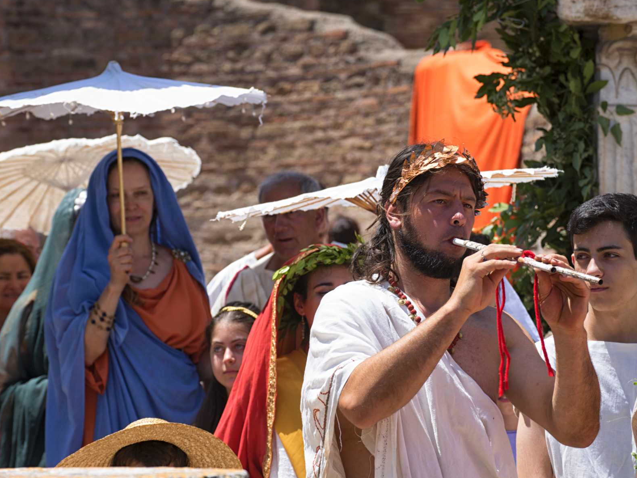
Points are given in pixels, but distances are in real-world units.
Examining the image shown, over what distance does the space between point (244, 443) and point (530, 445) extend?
0.99m

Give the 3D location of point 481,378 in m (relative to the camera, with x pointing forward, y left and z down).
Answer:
(5.07, -0.42, 0.36)

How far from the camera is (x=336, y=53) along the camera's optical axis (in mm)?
19566

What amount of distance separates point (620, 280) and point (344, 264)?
1.10 m

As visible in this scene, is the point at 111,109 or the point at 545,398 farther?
the point at 111,109

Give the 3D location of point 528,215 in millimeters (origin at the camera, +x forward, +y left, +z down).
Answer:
(8943, -945, -104)

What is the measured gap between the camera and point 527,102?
9.16 m

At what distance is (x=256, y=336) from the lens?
22.0 feet

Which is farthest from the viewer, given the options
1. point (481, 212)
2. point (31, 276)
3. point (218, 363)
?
point (481, 212)

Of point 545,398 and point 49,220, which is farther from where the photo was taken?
point 49,220

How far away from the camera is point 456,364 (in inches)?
196

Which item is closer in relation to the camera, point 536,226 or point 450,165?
point 450,165

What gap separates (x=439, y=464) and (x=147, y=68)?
16307 mm

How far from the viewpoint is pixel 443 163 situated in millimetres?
5131

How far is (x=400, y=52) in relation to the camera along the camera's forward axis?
18.9 meters

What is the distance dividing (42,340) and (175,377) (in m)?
0.74

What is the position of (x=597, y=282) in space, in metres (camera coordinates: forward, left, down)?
(4.27, -0.60, 0.09)

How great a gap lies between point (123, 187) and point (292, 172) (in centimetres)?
187

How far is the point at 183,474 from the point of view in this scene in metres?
2.95

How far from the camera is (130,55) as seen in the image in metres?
20.8

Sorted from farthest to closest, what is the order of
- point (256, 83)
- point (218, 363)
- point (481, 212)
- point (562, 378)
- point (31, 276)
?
point (256, 83) → point (481, 212) → point (31, 276) → point (218, 363) → point (562, 378)

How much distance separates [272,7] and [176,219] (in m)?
11.6

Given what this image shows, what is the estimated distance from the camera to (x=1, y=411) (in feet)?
28.3
